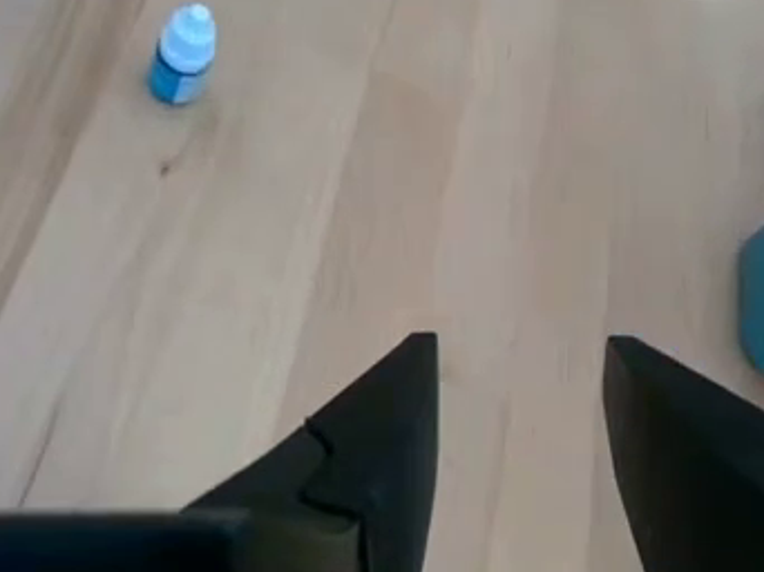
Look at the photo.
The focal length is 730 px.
What depth would a depth sensor at the camera report for the small blue bottle? Answer in centimeters. Round it. Write numbers in words. Twenty-four centimetres.
In this image, is the small blue bottle narrower than 4 centimetres? Yep.
